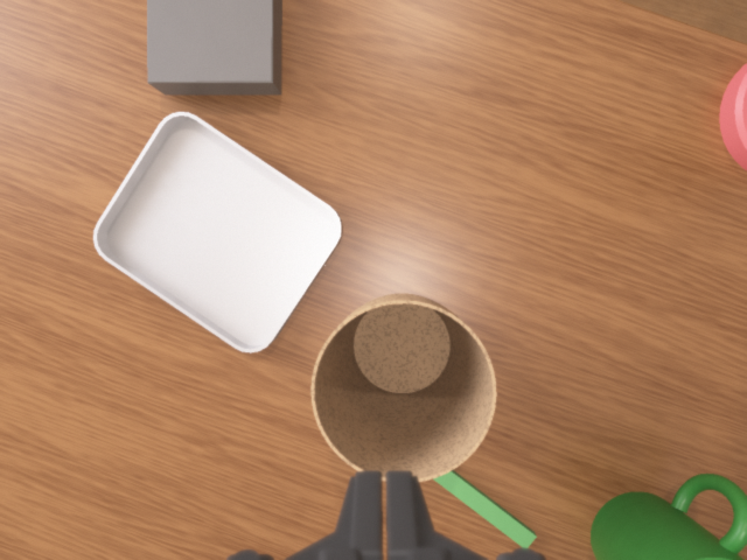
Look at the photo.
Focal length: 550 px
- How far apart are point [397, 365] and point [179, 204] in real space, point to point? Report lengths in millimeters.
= 191
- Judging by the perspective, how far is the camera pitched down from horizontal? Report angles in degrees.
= 86
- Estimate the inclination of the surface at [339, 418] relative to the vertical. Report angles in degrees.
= 1
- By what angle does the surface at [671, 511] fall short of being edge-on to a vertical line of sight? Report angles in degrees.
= 5
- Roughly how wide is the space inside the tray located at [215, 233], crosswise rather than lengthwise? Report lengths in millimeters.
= 112
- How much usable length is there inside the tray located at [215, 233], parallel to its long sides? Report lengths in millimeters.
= 140
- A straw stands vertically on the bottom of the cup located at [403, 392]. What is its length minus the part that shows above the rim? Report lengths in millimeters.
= 127
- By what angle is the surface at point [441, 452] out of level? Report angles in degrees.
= 89
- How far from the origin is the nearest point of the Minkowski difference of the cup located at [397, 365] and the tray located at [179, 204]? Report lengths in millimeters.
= 40
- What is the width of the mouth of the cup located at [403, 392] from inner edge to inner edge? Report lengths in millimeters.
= 82
